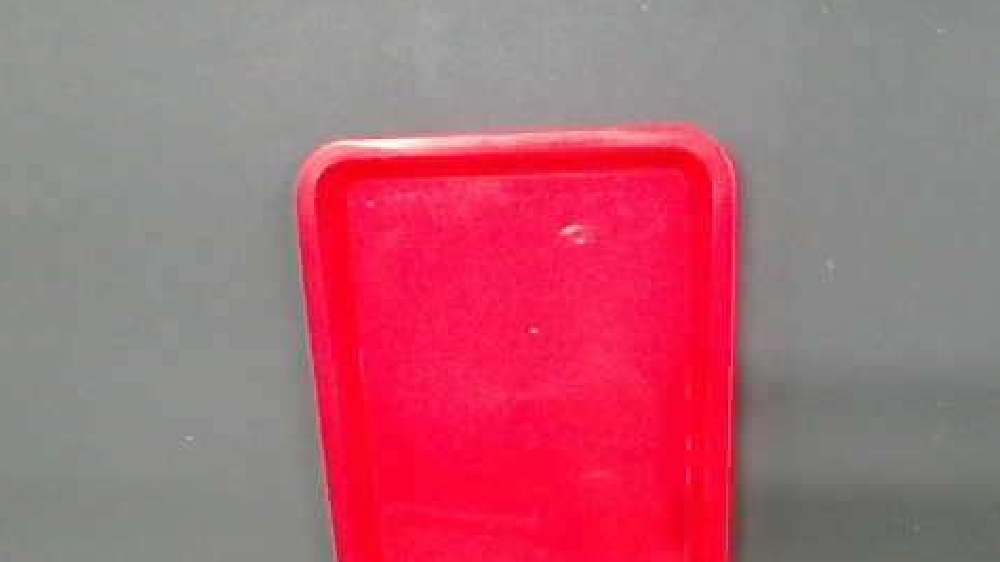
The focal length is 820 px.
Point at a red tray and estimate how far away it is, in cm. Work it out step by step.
Location: (518, 293)
Endpoints: (316, 383), (729, 383)
Apparent size = 729 - 316 = 413 px
True size ≈ 26.8 cm
Depth = focal length × true size / apparent size = 820 × 26.8 / 413 = 53.2 cm
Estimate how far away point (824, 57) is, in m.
0.473
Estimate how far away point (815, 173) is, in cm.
49.0
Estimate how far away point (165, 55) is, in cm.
51.0
